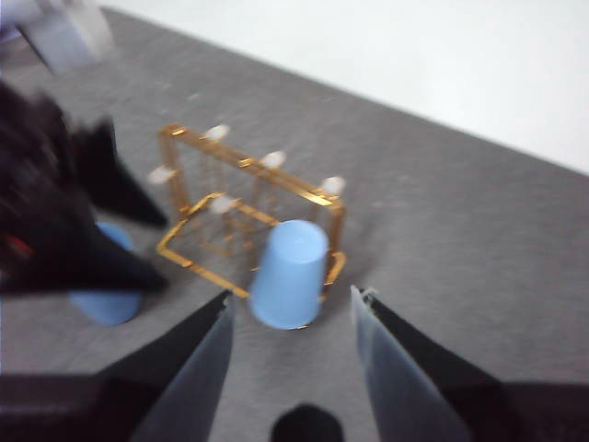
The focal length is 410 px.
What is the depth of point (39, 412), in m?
0.05
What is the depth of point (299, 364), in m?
0.48
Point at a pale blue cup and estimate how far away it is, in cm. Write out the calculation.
Position in the image: (287, 285)
Edges: (259, 269), (323, 279)
Apparent size = √((323 - 259)² + (279 - 269)²) = 65 px
True size ≈ 6.9 cm
Depth = focal length · true size / apparent size = 410 · 6.9 / 65 = 43.5 cm
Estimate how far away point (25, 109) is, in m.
0.22
